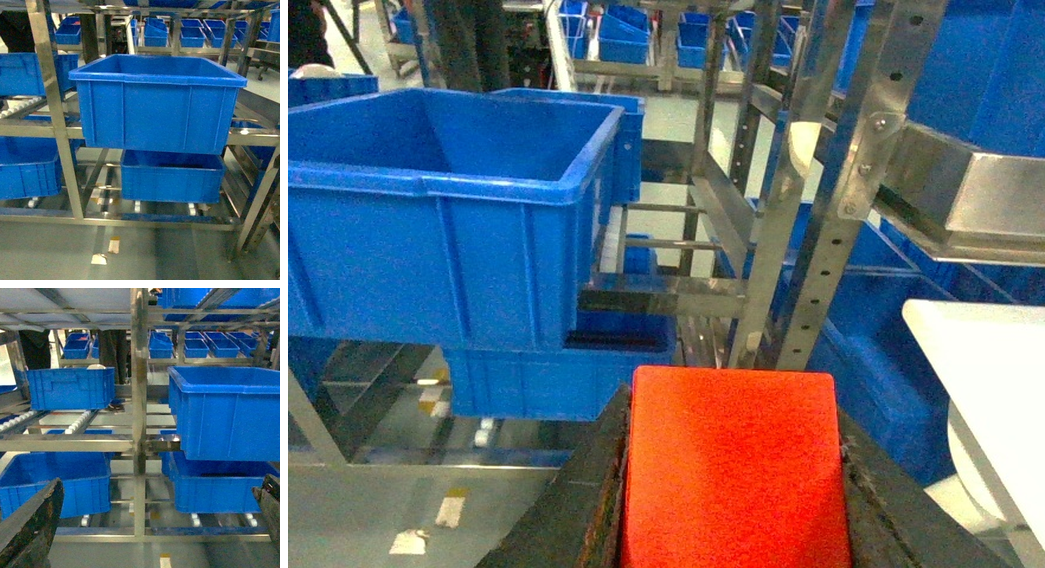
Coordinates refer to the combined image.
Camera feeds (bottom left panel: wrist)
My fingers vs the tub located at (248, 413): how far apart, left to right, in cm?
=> right by 21.1 cm
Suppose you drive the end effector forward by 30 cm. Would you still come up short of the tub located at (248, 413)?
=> yes
